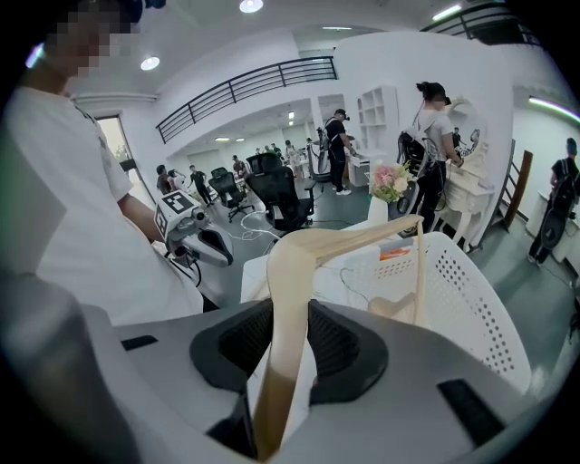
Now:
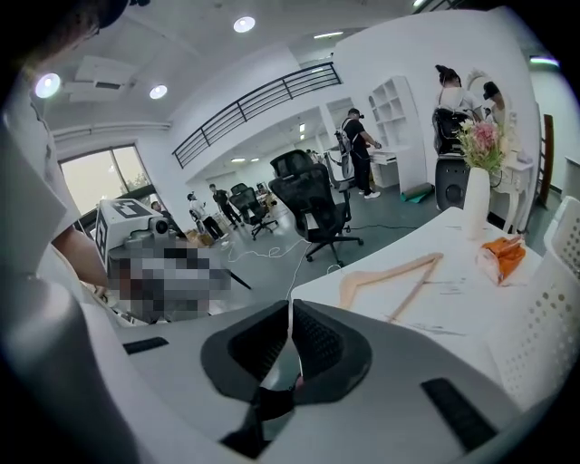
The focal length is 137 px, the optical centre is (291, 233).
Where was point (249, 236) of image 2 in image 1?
[226, 218]
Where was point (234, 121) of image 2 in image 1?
[223, 101]
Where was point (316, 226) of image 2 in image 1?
[281, 217]
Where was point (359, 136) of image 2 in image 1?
[338, 137]
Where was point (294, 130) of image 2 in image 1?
[283, 117]
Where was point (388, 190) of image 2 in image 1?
[359, 190]
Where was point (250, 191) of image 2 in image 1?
[230, 176]
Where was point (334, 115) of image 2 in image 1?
[324, 108]
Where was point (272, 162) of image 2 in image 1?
[247, 159]
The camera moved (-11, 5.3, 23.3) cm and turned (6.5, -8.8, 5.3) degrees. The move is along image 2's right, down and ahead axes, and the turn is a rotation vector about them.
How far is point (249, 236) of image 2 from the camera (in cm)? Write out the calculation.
Same point in image 1: (226, 218)
Lens distortion: small
Corrected for the turn = (226, 218) rotated by (-6.5, 8.8, -5.3) degrees = (250, 239)
Parallax in y = 239 − 236 = 3 px, too small to triangulate
Estimated depth ≈ 309.5 cm
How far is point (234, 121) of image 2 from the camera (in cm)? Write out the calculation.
Same point in image 1: (223, 101)
Lens distortion: too large to triangulate
Estimated depth ≈ 333.6 cm
